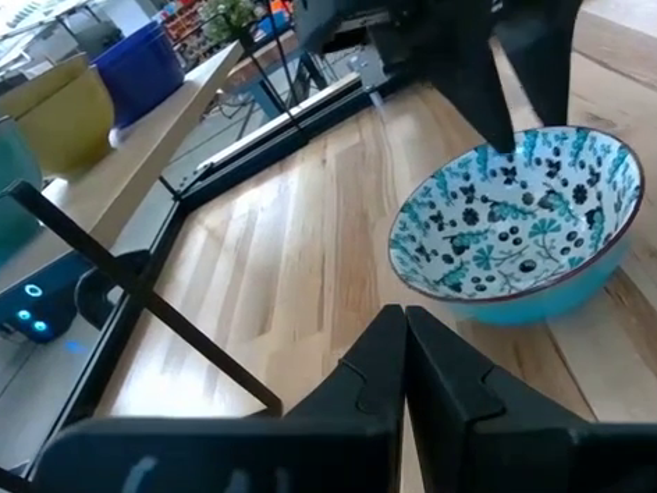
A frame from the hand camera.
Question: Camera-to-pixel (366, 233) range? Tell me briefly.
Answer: Estimated at 36.6 cm.

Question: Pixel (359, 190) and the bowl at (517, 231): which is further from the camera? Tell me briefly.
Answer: It's pixel (359, 190).

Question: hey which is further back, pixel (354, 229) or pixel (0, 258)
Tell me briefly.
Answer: Probably pixel (354, 229).

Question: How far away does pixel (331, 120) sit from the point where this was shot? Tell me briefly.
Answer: Depth: 59.4 cm.

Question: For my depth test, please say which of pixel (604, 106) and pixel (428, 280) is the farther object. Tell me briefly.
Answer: Pixel (604, 106), I'd say.

